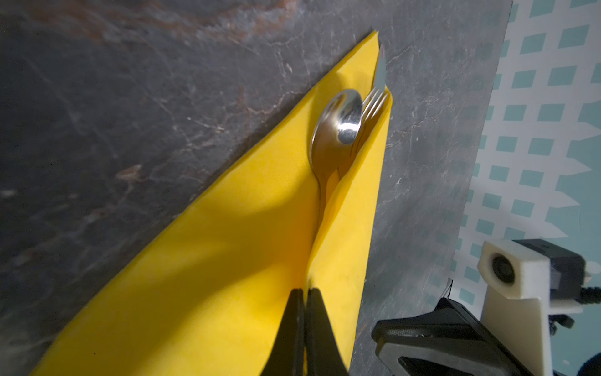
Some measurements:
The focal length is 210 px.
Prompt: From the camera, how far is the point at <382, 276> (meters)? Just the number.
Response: 0.225

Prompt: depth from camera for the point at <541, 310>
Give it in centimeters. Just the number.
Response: 13.9

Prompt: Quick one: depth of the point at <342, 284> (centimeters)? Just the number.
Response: 13.3

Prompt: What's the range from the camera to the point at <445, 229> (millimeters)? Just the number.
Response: 390

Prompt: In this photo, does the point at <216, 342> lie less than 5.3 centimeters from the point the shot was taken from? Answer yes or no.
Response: No

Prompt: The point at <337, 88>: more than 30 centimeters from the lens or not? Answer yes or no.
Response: No

